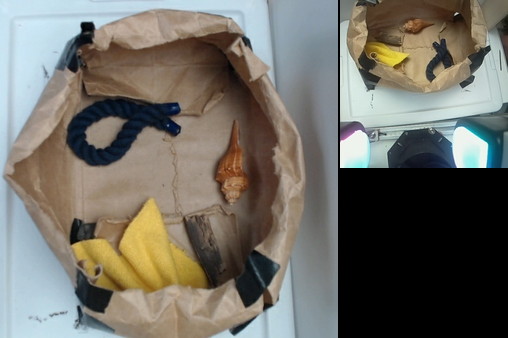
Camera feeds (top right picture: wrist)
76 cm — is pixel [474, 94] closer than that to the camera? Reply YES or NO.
YES
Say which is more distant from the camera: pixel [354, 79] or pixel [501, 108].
pixel [501, 108]
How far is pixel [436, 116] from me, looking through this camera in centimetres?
30.1
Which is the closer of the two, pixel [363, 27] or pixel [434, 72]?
pixel [363, 27]
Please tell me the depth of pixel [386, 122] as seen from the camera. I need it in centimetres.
28.0
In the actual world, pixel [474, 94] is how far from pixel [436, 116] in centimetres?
11.5
